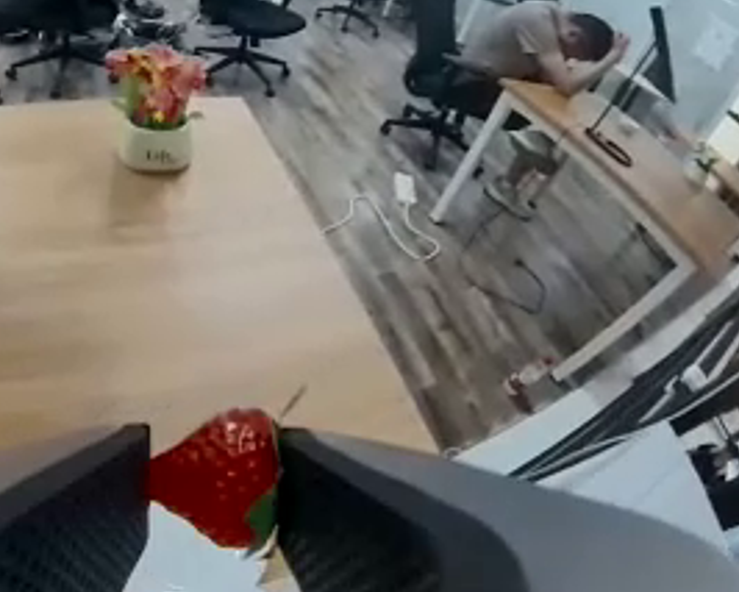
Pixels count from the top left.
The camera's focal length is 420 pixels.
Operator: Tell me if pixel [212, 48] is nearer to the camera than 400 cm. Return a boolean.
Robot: True
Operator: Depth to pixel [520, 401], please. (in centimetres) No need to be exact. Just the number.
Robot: 168
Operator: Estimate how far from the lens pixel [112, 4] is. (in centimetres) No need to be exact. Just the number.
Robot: 151
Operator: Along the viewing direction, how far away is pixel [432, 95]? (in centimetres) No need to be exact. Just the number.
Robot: 229
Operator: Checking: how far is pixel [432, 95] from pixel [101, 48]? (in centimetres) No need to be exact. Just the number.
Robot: 203
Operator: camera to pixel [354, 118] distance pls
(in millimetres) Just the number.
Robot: 2512
